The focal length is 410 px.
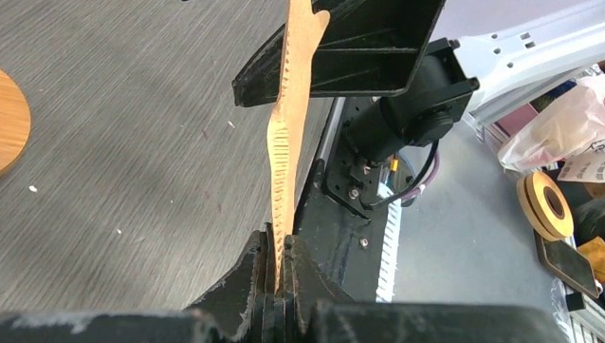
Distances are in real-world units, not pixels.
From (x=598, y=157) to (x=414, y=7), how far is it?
69.2 cm

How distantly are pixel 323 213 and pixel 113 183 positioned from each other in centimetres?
20.8

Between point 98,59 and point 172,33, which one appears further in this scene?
point 172,33

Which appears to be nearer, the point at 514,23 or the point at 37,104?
the point at 37,104

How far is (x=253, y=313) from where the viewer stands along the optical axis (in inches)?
2.98

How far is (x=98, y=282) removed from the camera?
26.4cm

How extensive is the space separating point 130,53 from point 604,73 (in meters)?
0.757

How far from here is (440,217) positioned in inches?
22.12

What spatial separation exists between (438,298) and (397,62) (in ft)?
1.194

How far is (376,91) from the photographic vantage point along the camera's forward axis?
197 millimetres

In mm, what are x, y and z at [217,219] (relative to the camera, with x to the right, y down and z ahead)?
(-72, 41, 345)

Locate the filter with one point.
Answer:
[291, 123]

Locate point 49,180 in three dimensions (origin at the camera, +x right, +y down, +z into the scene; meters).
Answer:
(-0.175, 0.006, 0.276)

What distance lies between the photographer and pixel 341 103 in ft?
1.758

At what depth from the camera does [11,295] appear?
0.760ft

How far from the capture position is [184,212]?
32.9 centimetres

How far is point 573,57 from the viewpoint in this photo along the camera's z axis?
1.333ft

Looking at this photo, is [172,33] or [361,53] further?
[172,33]
